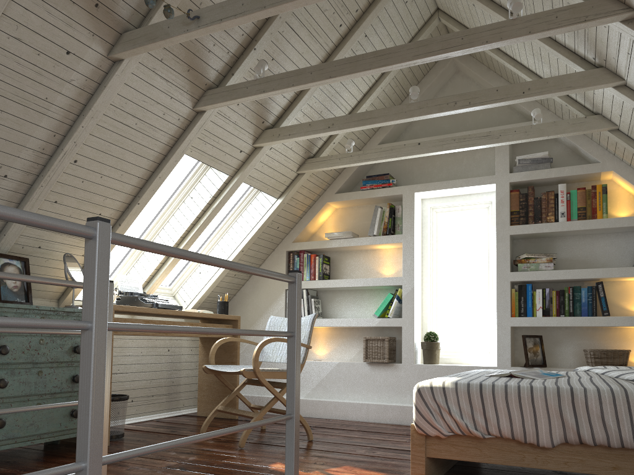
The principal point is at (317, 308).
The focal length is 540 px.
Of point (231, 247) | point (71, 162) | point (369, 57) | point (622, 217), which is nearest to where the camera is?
point (369, 57)

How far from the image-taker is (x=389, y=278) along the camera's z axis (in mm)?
4253

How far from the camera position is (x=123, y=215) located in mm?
3237

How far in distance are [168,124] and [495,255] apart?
2515mm

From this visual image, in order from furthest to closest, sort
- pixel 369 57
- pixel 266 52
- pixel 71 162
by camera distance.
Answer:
pixel 266 52 > pixel 71 162 > pixel 369 57

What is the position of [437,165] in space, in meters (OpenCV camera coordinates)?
(0.96, -1.14, 4.35)

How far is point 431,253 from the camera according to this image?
441cm

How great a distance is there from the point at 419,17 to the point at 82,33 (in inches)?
90.6

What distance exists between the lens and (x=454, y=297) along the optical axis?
4.39 meters

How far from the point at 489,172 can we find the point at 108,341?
321 centimetres

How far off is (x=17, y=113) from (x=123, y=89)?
496 millimetres

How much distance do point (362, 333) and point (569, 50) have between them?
2506 mm

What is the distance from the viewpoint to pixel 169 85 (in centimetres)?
278

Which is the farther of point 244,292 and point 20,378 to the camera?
point 244,292

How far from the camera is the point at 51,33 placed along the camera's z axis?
2.23 m

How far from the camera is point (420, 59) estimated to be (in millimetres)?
2440

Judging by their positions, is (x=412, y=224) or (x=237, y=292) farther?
(x=237, y=292)

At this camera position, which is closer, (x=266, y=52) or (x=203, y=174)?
(x=266, y=52)

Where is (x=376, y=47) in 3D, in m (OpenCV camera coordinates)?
(0.40, -1.73, 3.61)

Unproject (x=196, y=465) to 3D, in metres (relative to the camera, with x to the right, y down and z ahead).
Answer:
(-0.58, 0.76, 2.64)

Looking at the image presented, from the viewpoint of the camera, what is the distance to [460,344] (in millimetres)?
4343

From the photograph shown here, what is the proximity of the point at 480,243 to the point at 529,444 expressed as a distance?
2526 millimetres

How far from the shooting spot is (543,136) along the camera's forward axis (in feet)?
10.9
